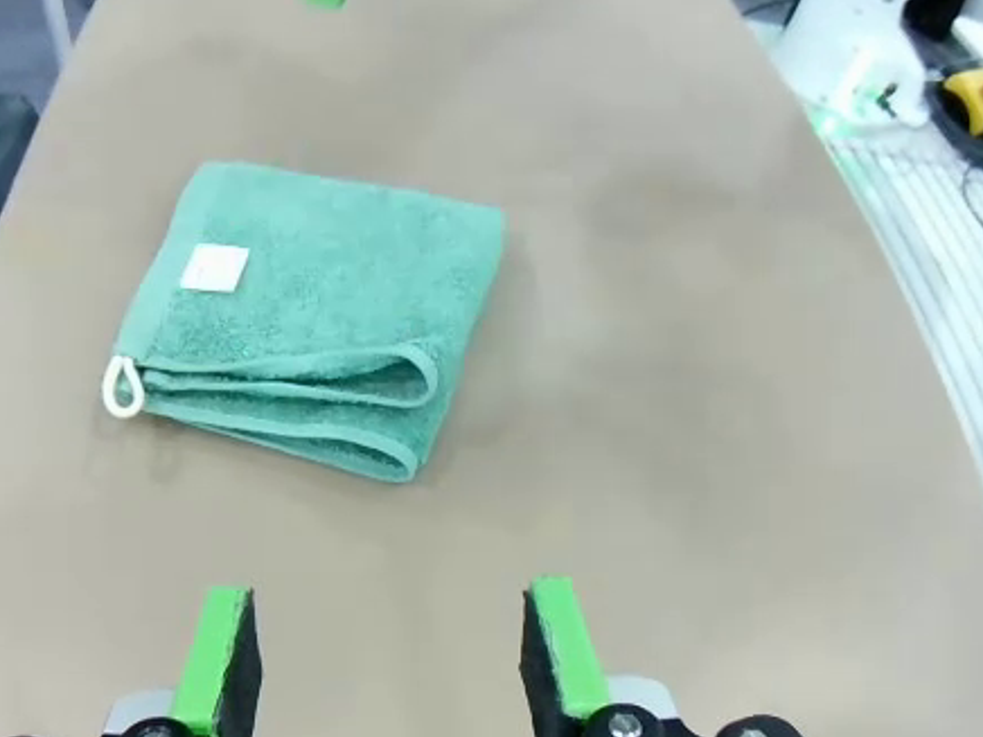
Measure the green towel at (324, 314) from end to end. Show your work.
Real span: about 17.8 cm
Edges: (148, 268), (465, 352)
Span in the image = sqrt((465 - 148)^2 + (352 - 268)^2) = 328 px
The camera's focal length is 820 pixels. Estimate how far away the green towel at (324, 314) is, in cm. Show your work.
Depth = focal length * real span / span in the image = 820 * 17.8 / 328 = 44.5 cm
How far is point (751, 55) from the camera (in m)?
0.633
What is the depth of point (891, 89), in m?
0.776
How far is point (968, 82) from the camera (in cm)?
80.6
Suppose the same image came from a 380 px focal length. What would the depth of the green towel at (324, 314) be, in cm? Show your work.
Depth = focal length * real span / span in the image = 380 * 17.8 / 328 = 20.6 cm
